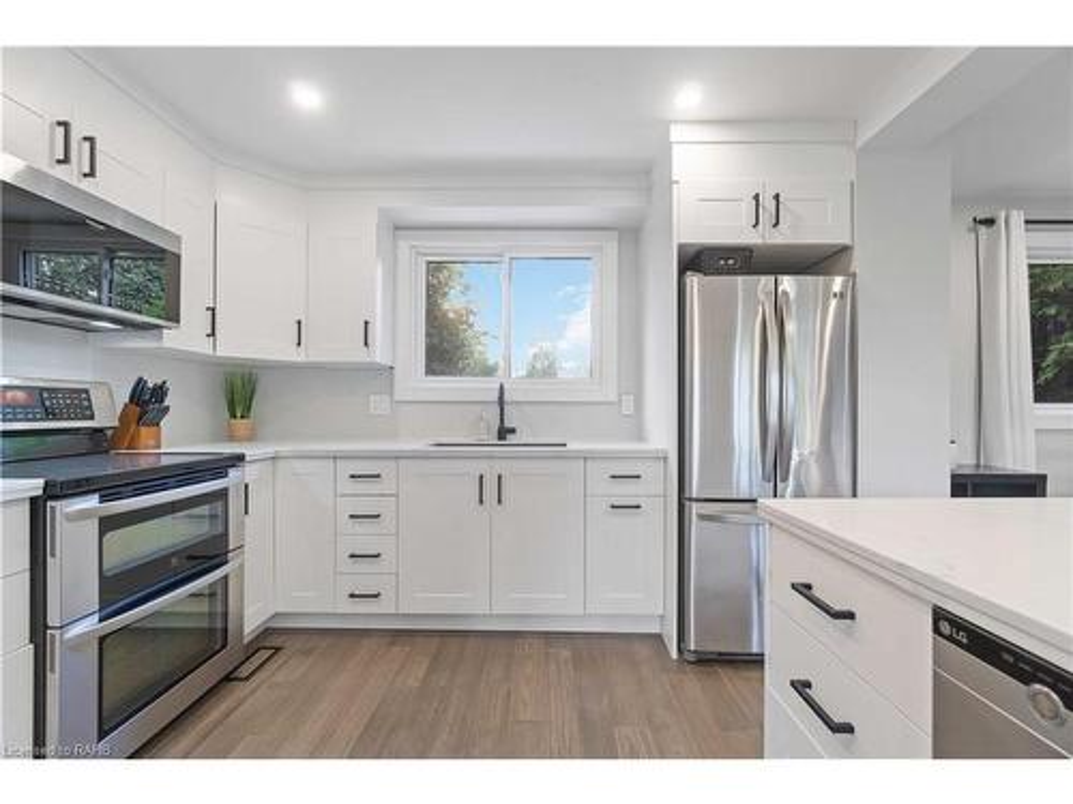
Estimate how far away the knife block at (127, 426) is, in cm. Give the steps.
Opposite edges: (129, 402), (122, 450)
Real size ≈ 20.2 cm
Size in pixels = √((129 - 122)² + (450 - 402)²) = 49 px
Focal length ≈ 550 px
Distance = focal length · real size / size in pixels = 550 · 20.2 / 49 = 226.7 cm
